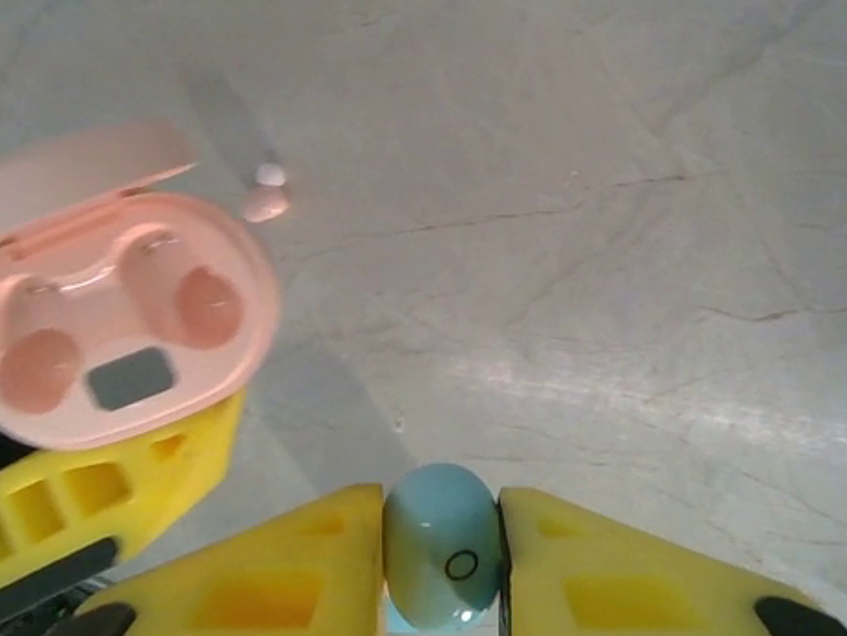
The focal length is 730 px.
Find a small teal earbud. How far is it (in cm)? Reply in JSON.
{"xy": [442, 527], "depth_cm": 8.3}
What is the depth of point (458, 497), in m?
0.086
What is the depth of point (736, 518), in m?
0.258
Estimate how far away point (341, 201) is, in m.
0.301
